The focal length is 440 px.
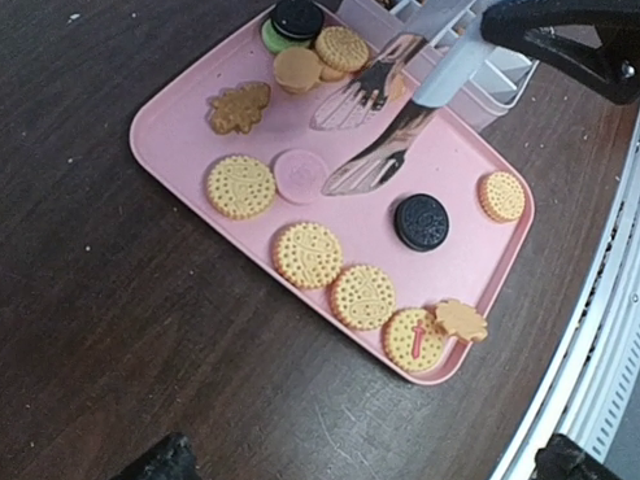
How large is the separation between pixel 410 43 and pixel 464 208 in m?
0.20

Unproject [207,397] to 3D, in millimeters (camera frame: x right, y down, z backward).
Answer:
(-76, 104, -273)

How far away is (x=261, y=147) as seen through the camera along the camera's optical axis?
324mm

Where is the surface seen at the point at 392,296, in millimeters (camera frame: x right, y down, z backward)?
(53, 41, -314)

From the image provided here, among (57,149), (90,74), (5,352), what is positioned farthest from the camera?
(90,74)

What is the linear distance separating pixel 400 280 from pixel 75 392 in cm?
24.8

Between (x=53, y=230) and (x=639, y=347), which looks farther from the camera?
(x=639, y=347)

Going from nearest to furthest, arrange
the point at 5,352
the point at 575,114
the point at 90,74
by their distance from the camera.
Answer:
the point at 5,352 < the point at 90,74 < the point at 575,114

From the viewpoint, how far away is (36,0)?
305 millimetres

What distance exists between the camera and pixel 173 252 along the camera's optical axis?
29.1 cm

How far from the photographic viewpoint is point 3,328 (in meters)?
0.24

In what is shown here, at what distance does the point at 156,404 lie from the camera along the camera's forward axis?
262mm

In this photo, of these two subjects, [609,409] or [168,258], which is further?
[609,409]

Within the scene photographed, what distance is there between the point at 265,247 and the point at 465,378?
0.616 ft

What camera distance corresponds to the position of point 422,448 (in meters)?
0.30

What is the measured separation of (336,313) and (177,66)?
23.2 cm

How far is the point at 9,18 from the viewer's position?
29.4 cm

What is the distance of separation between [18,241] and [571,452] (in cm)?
32.8

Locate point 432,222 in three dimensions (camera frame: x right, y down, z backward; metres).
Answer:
(0.090, -0.014, -0.339)

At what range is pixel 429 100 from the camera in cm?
17.1

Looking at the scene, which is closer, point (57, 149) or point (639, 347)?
point (57, 149)

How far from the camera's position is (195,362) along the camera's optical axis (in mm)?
276

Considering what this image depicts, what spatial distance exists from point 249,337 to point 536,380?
0.25 metres
